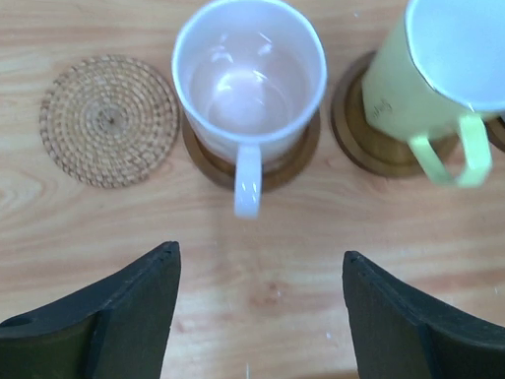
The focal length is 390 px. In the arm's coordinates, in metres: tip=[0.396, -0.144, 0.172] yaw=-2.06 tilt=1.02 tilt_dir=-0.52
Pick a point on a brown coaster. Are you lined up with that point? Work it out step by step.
Brown coaster: pixel (110, 110)
Where the gripper would land if it went straight down: (252, 259)
Error right in the image: about -0.116 m
Error up in the image: about 0.115 m
Image right, in the arm's axes = (cos(yaw), sin(yaw)) = (cos(-2.06), sin(-2.06)) = (-0.470, -0.883)
Image up, in the arm's axes = (-sin(yaw), cos(yaw)) = (0.883, -0.470)
Move = error right * image right + error up * image up = -0.116 * (-0.470, -0.883) + 0.115 * (0.883, -0.470) = (0.156, 0.048) m
Goal = tip + move = (0.396, -0.144) + (0.156, 0.048) = (0.552, -0.096) m
Length of the move = sqrt(0.156^2 + 0.048^2) = 0.163 m
Lined up (within 0.02 m)? 0.163 >= 0.02, so no
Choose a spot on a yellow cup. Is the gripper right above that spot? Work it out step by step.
Yellow cup: pixel (469, 51)
Where the gripper would land if it went straight down: (252, 259)
Error right in the image: about 0.117 m
Error up in the image: about 0.117 m
Image right, in the arm's axes = (cos(yaw), sin(yaw)) = (cos(-2.06), sin(-2.06)) = (-0.470, -0.883)
Image up, in the arm's axes = (-sin(yaw), cos(yaw)) = (0.883, -0.470)
Move = error right * image right + error up * image up = 0.117 * (-0.470, -0.883) + 0.117 * (0.883, -0.470) = (0.048, -0.158) m
Goal = tip + move = (0.396, -0.144) + (0.048, -0.158) = (0.444, -0.302) m
Length of the move = sqrt(0.048^2 + (-0.158)^2) = 0.165 m
Lined up (within 0.02 m)? 0.165 >= 0.02, so no
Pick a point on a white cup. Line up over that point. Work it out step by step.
White cup: pixel (250, 75)
Where the gripper would land if it went straight down: (252, 259)
Error right in the image: about -0.005 m
Error up in the image: about 0.144 m
Image right, in the arm's axes = (cos(yaw), sin(yaw)) = (cos(-2.06), sin(-2.06)) = (-0.470, -0.883)
Image up, in the arm's axes = (-sin(yaw), cos(yaw)) = (0.883, -0.470)
Move = error right * image right + error up * image up = -0.005 * (-0.470, -0.883) + 0.144 * (0.883, -0.470) = (0.130, -0.063) m
Goal = tip + move = (0.396, -0.144) + (0.130, -0.063) = (0.526, -0.207) m
Length of the move = sqrt(0.130^2 + (-0.063)^2) = 0.144 m
Lined up before moving (within 0.02 m)? 0.144 >= 0.02, so no
